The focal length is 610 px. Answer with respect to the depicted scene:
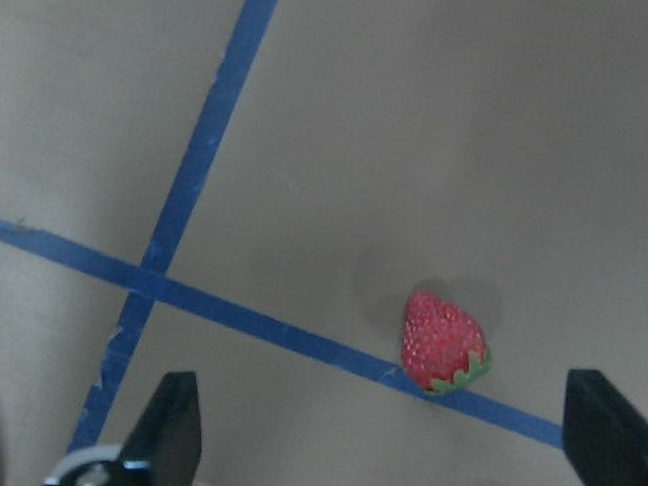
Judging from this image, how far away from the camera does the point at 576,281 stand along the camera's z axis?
234 mm

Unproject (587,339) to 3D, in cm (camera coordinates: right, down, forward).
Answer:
(10.5, 3.8, 24.1)

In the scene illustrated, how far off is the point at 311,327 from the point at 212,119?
0.278ft

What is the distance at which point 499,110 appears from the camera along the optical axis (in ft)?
0.701

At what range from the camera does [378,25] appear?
204mm

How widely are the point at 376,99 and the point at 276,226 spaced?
2.24 inches

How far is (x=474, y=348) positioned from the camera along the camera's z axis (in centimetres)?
21.1

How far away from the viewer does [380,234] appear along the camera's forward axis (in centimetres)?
22.4

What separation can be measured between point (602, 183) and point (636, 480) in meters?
0.140

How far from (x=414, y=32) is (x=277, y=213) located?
7.8 cm

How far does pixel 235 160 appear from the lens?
0.700 feet

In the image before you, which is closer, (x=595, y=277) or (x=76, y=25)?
(x=76, y=25)

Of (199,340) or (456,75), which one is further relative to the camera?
(199,340)

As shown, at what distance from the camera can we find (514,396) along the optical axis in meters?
0.247

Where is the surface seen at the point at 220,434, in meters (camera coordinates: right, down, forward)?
(-0.041, 0.076, 0.243)

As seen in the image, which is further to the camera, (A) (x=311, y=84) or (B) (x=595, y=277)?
(B) (x=595, y=277)

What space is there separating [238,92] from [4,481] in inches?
6.99

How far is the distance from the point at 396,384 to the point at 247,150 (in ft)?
0.354

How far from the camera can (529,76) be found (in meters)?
0.211

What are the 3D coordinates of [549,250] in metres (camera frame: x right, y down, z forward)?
(0.085, 0.003, 0.230)

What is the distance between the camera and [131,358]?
23.1cm
